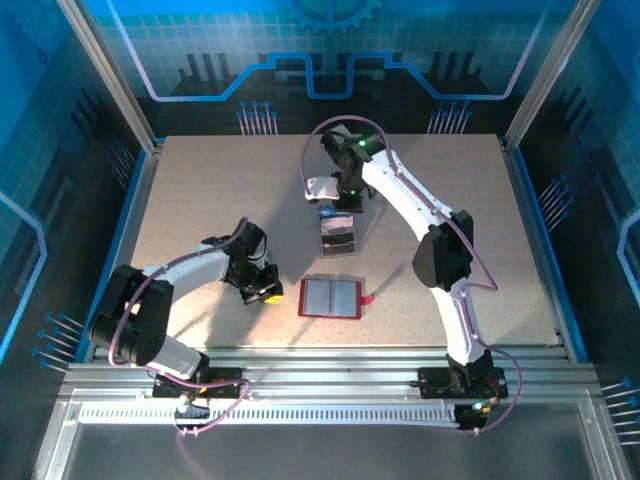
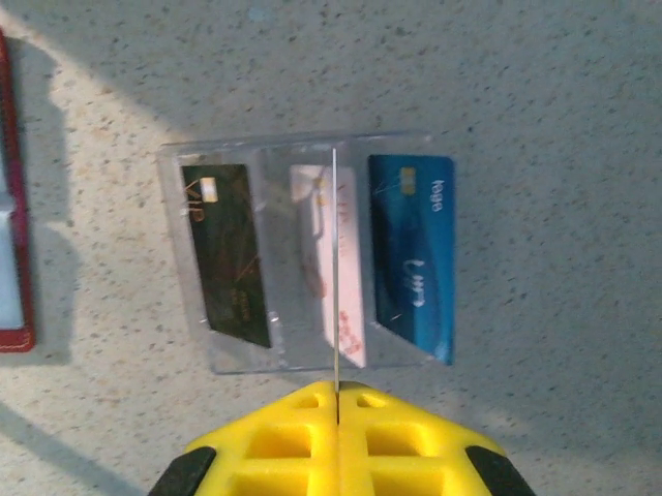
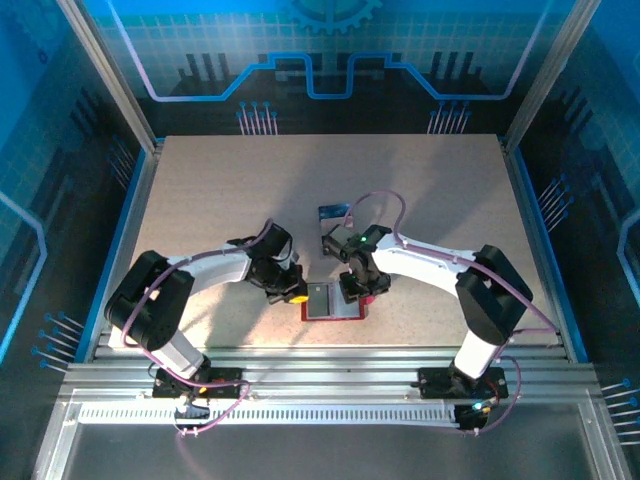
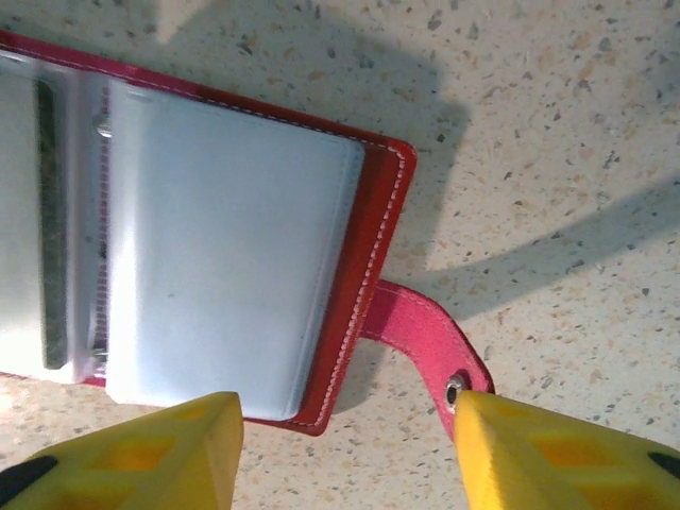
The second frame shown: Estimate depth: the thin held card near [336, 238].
0.164 m.
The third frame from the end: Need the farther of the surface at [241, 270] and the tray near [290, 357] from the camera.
The tray near [290, 357].
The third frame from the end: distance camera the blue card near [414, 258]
0.171 m.
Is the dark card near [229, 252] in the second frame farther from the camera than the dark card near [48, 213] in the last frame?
Yes.
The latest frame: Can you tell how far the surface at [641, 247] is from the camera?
0.124 m.
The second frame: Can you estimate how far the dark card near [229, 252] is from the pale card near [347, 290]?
0.058 m.
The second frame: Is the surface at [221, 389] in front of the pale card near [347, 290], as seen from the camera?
No.
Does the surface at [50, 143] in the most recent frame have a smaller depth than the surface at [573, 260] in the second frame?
Yes.
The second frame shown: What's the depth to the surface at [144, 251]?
0.213 m.
